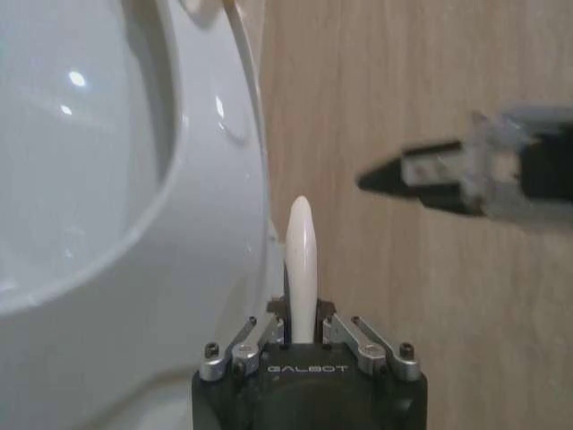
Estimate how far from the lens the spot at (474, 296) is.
43.9cm.

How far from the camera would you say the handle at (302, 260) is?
16.5cm.

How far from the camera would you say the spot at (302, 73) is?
66.2cm.

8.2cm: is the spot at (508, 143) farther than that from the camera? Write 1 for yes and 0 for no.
1

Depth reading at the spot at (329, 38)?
69.1cm.

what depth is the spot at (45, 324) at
14.1cm.

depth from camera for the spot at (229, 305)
22.2cm.

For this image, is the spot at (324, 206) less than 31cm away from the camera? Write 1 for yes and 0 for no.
0

